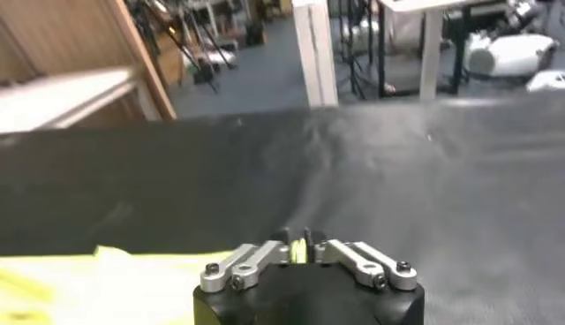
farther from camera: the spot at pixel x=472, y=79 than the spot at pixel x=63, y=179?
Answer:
Yep.
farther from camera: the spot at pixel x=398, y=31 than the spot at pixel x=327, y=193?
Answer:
Yep.
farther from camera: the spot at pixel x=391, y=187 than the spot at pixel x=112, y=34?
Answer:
Nope.
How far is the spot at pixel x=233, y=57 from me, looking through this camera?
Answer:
Somewhere near 4.28 meters.
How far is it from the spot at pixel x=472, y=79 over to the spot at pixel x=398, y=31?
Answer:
Approximately 1.34 meters.
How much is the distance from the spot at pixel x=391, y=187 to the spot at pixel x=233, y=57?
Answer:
That's roughly 4.40 meters.
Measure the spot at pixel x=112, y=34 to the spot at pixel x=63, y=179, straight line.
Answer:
Close to 1.19 meters.
